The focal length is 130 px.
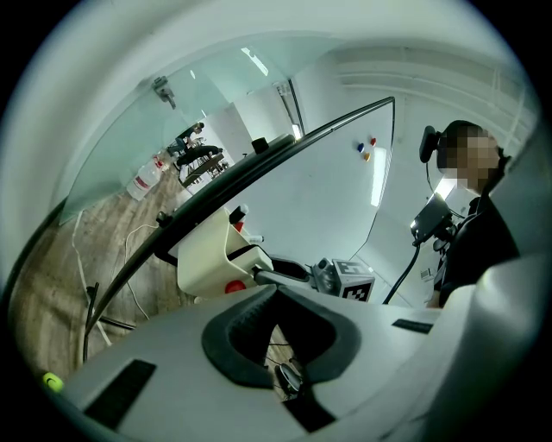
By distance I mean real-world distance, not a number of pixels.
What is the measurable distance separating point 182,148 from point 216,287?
3527 mm

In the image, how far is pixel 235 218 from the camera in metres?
0.177

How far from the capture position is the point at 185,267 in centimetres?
15.2

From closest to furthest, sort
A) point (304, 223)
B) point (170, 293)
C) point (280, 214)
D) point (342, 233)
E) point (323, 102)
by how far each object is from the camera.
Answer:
1. point (280, 214)
2. point (304, 223)
3. point (342, 233)
4. point (170, 293)
5. point (323, 102)

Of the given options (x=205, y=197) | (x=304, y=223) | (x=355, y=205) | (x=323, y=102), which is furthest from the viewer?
(x=323, y=102)

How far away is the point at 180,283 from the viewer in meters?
0.138

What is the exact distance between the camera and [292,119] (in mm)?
2935

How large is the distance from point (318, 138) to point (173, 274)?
158.3cm

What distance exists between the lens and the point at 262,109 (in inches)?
101.54

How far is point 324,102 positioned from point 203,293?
2.188m

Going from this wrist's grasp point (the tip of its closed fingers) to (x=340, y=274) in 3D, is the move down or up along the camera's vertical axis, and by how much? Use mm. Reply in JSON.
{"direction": "down", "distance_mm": 31}

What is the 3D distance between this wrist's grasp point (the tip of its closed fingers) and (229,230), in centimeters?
11.3

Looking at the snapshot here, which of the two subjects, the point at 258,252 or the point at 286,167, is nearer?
the point at 258,252

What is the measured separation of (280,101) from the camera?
2.642 metres

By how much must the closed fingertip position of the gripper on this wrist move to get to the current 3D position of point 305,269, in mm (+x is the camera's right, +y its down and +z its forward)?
(48, 40, 123)

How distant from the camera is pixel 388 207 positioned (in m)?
0.988

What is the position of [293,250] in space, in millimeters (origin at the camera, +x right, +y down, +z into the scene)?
(57, 100, 418)

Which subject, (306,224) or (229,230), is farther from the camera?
(306,224)

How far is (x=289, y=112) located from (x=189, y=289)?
3.994 m

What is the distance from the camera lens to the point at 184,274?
0.144 metres

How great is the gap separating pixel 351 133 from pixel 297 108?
5.657 feet

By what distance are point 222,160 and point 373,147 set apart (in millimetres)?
3408

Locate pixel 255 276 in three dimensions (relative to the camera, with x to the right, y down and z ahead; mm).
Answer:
(-30, 84, 183)

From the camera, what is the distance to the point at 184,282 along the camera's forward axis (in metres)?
0.138

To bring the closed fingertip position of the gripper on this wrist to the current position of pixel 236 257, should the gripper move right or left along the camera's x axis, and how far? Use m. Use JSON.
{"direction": "left", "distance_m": 0.070}

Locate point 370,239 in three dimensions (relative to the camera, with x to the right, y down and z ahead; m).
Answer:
(0.966, 0.199, 1.160)

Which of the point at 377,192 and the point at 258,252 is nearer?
the point at 258,252
